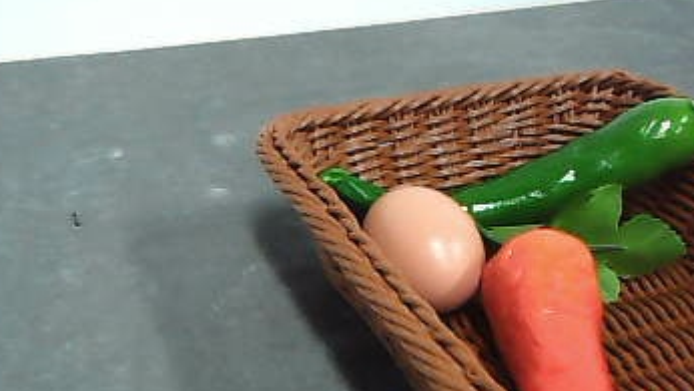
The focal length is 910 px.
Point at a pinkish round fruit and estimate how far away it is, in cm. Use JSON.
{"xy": [424, 243], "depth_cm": 34.1}
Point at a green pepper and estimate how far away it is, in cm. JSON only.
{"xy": [598, 163], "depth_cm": 38.6}
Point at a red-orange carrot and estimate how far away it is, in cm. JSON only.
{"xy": [562, 353], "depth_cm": 28.5}
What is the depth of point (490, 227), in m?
0.396
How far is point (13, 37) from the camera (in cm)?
67.9
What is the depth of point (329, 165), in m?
0.416
